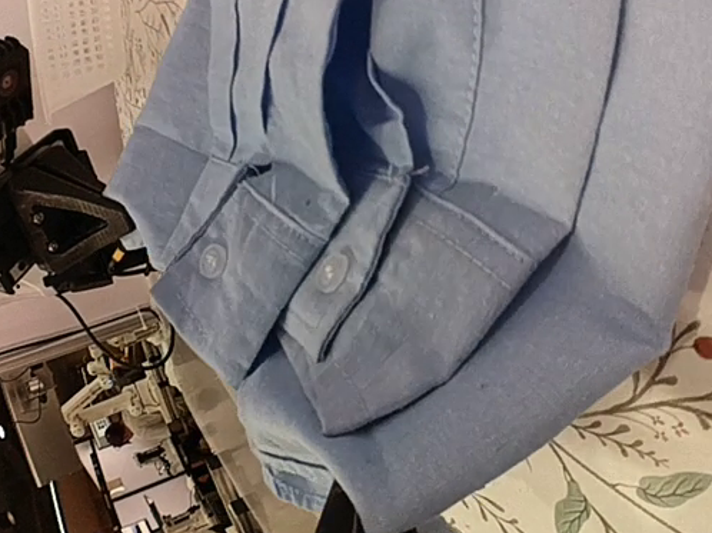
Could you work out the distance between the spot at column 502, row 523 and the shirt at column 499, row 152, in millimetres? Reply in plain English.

A straight line from the spot at column 502, row 523 to the shirt at column 499, row 152 would be 134 mm long.

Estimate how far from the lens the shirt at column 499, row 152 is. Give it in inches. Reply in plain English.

In camera coordinates, the shirt at column 499, row 152 has a depth of 4.1 in.

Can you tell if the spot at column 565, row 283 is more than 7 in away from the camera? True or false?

False.

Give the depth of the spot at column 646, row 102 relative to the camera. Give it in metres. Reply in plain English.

In this image, the depth of the spot at column 646, row 102 is roughly 0.073 m.

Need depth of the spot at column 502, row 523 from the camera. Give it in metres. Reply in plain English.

Seen from the camera, the spot at column 502, row 523 lies at a depth of 0.158 m.

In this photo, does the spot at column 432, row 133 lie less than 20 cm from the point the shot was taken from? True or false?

True.

